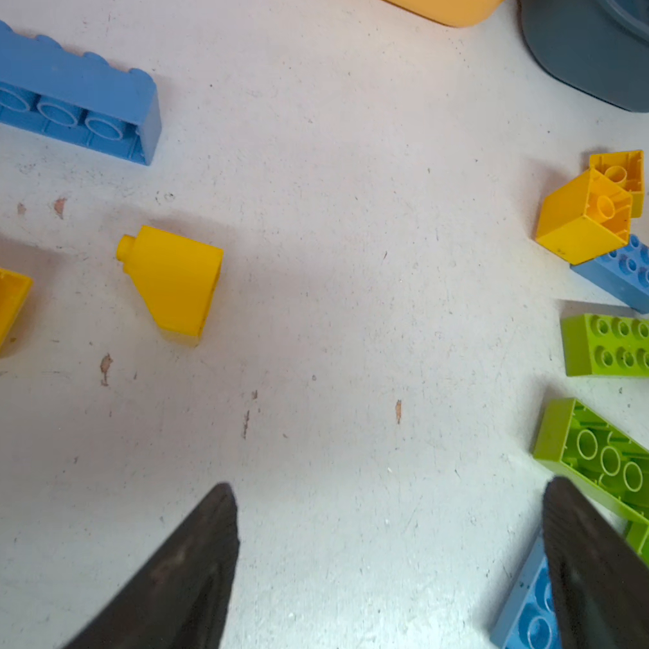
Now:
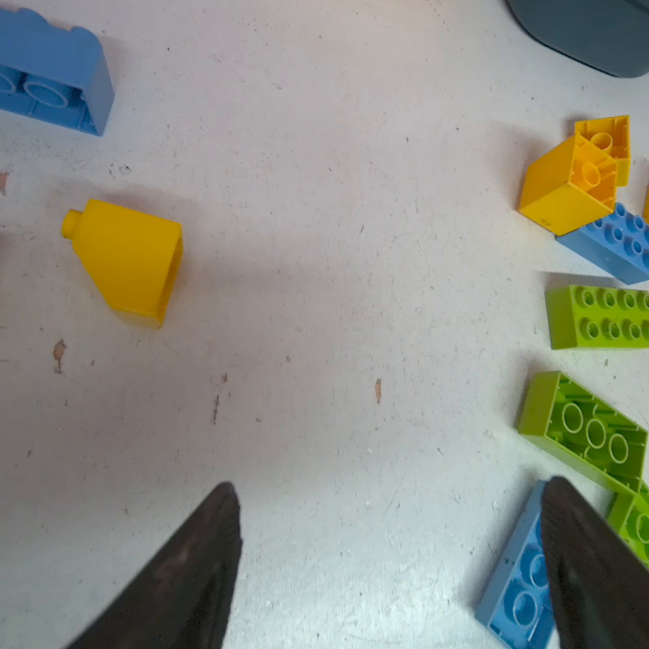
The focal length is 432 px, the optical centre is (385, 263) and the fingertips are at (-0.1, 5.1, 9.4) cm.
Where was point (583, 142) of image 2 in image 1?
[598, 176]
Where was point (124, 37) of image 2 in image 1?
[172, 75]
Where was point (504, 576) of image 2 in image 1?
[518, 600]
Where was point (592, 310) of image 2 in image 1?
[607, 339]
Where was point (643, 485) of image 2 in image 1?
out of view
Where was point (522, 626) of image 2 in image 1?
out of view
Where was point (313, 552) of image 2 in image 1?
[334, 567]
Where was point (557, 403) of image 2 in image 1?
[572, 429]
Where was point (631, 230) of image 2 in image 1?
[645, 261]
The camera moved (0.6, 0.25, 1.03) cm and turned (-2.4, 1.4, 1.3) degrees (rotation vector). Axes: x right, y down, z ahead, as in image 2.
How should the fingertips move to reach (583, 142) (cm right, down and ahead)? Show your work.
Match in image 1: (598, 176)
Lens distortion: small, but non-square pixels can throw off triangulation
Depth ≈ 23.3 cm
Right of the camera ≈ 10.7 cm
Down from the camera ≈ -6.1 cm
Offset = (right, down, depth) - fingertips = (10.7, -6.1, 23.3) - (-0.1, 5.1, 9.4) = (10.8, -11.2, 13.9) cm
Between the fingers? no
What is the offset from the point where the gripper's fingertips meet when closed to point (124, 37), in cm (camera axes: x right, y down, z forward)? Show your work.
Match in image 1: (172, 75)
Lens distortion: small
Corrected for the turn = (172, 75) rotated by (2.4, -1.4, -1.3) degrees = (150, 56)
Disparity in x = 150 - 124 = 26 px
Pixels from centre = 150 - 385 = -235 px
Depth = (focal length × move right - pixels from centre × move ahead) / disparity = (432 × 0.6 - (-235) × 1.03) / 26 = (259.2 - (-242.05)) / 26 = 501.25 / 26 = 19.3 cm
Right of the camera ≈ -11.7 cm
Down from the camera ≈ -9.5 cm
Offset = (right, down, depth) - fingertips = (-11.7, -9.5, 19.3) - (-0.1, 5.1, 9.4) = (-11.6, -14.6, 9.9) cm
Between the fingers? no
